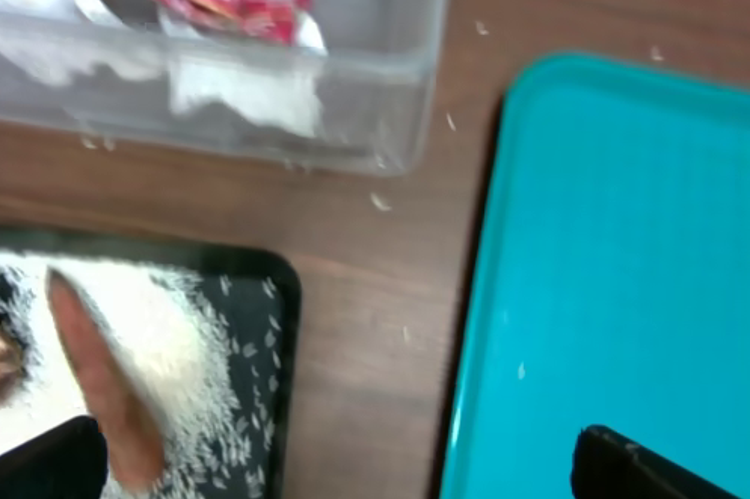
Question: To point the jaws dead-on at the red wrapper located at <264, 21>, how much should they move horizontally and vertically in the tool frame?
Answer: It's 4.1 centimeters left and 7.7 centimeters up in the gripper's frame.

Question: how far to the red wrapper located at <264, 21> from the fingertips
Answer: Something like 24.1 centimeters.

